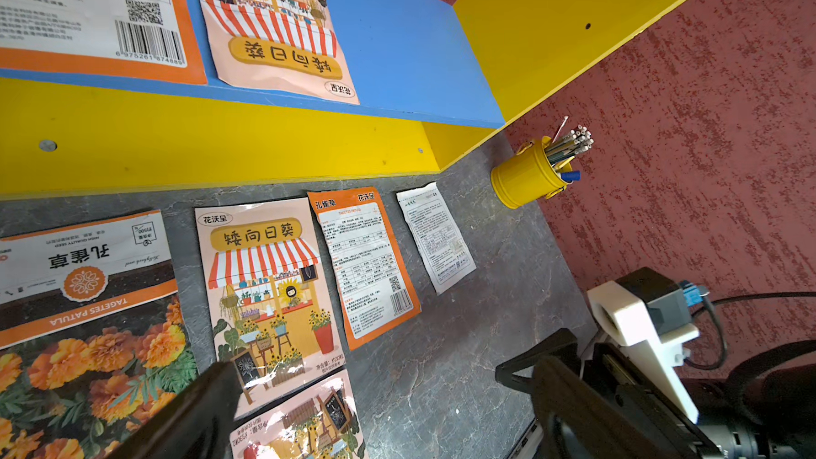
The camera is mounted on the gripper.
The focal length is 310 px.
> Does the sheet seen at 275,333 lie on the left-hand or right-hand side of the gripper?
Going by the photo, left.
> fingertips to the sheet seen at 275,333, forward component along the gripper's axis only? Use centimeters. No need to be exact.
Roughly 14 cm.
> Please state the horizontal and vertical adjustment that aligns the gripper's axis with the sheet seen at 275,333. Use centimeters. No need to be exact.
Shift 10 cm left and 15 cm down.
